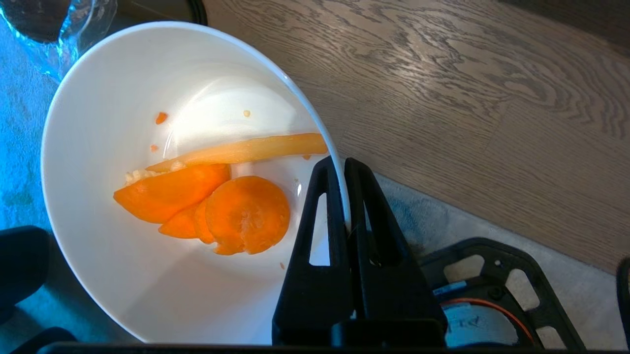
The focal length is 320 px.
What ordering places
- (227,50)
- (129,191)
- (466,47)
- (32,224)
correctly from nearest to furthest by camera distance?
(227,50) < (129,191) < (466,47) < (32,224)

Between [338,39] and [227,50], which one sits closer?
[227,50]

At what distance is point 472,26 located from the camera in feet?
2.173

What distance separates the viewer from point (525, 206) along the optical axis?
0.729 m

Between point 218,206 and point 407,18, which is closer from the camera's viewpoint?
point 218,206

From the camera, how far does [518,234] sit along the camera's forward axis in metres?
0.747

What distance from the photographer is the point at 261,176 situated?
0.482 feet

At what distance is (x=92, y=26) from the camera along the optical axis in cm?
49.6

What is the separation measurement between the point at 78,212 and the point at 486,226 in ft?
2.649

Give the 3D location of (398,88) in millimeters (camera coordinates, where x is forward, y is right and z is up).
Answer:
(717, 183, 202)

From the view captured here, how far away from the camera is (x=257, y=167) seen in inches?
5.75

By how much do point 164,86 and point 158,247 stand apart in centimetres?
7.4

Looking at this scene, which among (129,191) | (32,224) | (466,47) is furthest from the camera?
(32,224)

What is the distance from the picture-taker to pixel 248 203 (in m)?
0.135

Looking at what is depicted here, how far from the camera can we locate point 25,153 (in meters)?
0.947

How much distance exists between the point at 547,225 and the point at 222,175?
831 millimetres

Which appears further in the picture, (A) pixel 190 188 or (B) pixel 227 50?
(A) pixel 190 188

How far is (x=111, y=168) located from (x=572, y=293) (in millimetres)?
978

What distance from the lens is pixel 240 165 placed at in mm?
146

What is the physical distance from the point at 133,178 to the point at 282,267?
0.259 feet

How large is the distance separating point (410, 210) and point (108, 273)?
0.717m

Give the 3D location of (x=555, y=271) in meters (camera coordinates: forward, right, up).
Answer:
(0.749, 0.568, -0.224)

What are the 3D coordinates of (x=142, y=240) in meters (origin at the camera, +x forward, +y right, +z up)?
(0.146, -0.081, -0.029)
